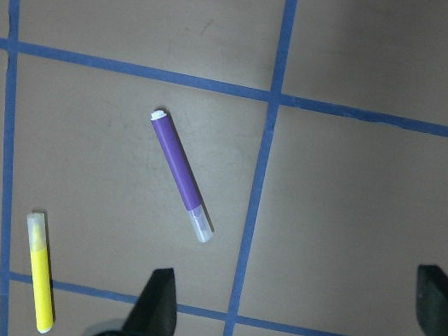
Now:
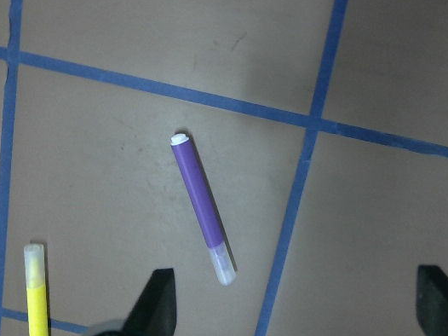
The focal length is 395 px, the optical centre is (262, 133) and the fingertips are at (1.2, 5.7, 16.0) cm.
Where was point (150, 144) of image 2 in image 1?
[133, 121]
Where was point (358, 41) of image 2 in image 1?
[310, 24]
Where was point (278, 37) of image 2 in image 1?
[241, 22]
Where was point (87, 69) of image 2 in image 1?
[77, 56]
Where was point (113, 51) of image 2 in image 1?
[99, 39]
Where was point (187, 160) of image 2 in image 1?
[165, 133]
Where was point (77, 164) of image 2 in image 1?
[71, 140]
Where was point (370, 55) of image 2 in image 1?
[321, 36]
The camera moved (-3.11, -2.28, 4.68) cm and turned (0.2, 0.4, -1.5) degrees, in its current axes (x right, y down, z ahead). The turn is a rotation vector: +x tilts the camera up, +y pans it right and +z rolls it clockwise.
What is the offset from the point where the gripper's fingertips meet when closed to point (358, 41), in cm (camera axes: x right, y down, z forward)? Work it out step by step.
In image 1: (310, 24)
Lens distortion: small
Without the rotation = (310, 24) rotated by (-0.2, -0.4, 1.5) degrees = (310, 27)
Shift in x = 310 - 358 = -48 px
Pixels from centre = 310 - 262 = 48 px
Depth = (focal length × move right - pixels from centre × move ahead) / shift = (395 × (-3.11) - 48 × 4.68) / (-48) = (-1228.45 - 224.64) / (-48) = -1453.09 / (-48) = 30.3 cm
Right of the camera = (x - centre x) × depth / focal length = (358 - 262) × 30.3 / 395 = 7.4 cm
Down from the camera = (y - centre y) × depth / focal length = (41 - 133) × 30.3 / 395 = -7.1 cm
From the fingertips = (right, down, depth) - fingertips = (7.4, -7.1, 30.3) - (1.2, 5.7, 16.0) = (6.2, -12.8, 14.3) cm
Between the fingers? no
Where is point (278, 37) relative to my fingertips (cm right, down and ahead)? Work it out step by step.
In image 1: (241, 22)
Lens distortion: small
Without the rotation = (241, 22) rotated by (-0.2, -0.4, 1.5) degrees = (241, 23)
Shift in x = 241 - 278 = -37 px
Pixels from centre = 241 - 262 = -21 px
Depth = (focal length × move right - pixels from centre × move ahead) / shift = (395 × (-3.11) - (-21) × 4.68) / (-37) = (-1228.45 - (-98.28)) / (-37) = -1130.17 / (-37) = 30.5 cm
Right of the camera = (x - centre x) × depth / focal length = (278 - 262) × 30.5 / 395 = 1.2 cm
Down from the camera = (y - centre y) × depth / focal length = (37 - 133) × 30.5 / 395 = -7.4 cm
From the fingertips = (right, down, depth) - fingertips = (1.2, -7.4, 30.5) - (1.2, 5.7, 16.0) = (0.0, -13.1, 14.5) cm
Between the fingers? no
